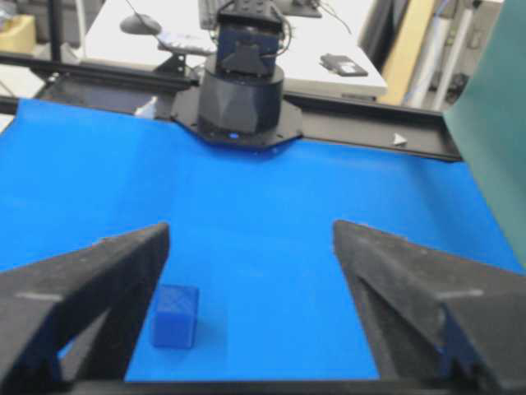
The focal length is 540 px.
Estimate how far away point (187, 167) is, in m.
0.706
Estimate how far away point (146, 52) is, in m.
1.100
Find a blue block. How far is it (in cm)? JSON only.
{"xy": [174, 316], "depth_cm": 46.5}
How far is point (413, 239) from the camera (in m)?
0.659
